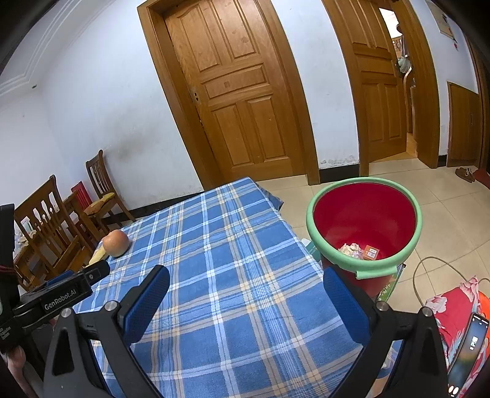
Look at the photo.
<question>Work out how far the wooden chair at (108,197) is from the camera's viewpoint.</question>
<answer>~151.7 cm</answer>
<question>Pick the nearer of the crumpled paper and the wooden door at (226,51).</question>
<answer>the crumpled paper</answer>
